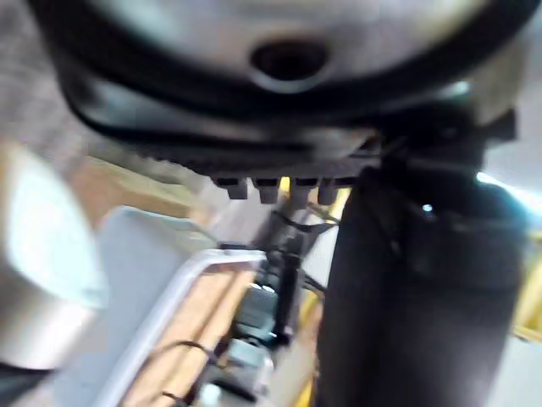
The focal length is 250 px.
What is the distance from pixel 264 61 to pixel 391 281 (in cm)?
4.3

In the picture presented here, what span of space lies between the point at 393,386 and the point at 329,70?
0.05m

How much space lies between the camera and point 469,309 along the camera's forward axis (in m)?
0.04

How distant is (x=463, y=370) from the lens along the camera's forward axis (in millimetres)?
42

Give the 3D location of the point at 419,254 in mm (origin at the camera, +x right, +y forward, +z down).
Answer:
(25, 45, 7)

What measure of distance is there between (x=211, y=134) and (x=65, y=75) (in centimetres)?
2.5

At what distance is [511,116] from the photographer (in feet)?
0.14

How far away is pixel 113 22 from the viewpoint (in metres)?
0.04

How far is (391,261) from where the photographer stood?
0.05 m

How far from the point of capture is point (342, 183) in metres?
0.10

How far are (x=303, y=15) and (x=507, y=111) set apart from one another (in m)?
0.04

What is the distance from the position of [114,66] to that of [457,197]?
0.193 feet

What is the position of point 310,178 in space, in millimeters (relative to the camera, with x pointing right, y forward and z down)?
(11, 100, -15)

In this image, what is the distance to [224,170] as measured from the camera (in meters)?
0.07

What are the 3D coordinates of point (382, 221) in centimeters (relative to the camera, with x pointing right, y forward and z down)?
(1.9, 4.8, 0.1)

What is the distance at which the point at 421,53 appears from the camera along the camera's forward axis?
0.121ft

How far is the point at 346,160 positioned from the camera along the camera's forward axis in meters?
0.07
